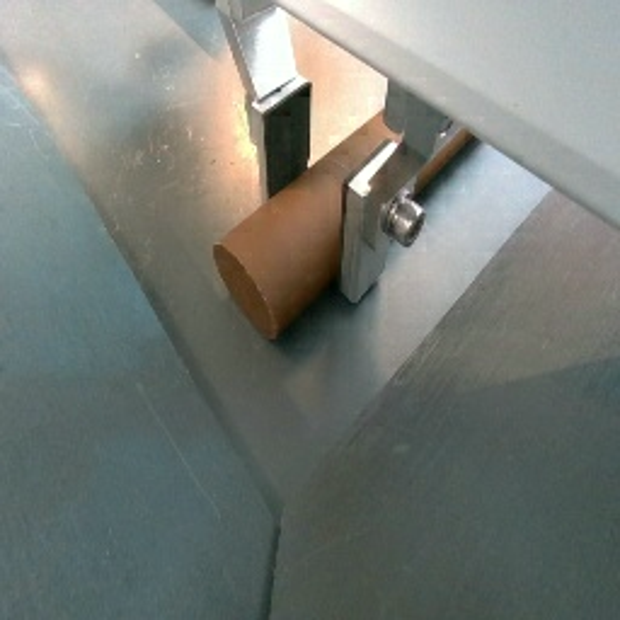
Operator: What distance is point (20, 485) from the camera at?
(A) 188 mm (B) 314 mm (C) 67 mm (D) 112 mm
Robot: C
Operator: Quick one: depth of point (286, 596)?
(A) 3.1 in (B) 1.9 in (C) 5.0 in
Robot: A
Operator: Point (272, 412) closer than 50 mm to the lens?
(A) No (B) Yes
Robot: A
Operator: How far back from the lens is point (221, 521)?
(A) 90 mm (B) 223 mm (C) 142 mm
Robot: A
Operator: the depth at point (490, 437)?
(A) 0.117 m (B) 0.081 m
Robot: B
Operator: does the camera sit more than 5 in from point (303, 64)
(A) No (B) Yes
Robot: B
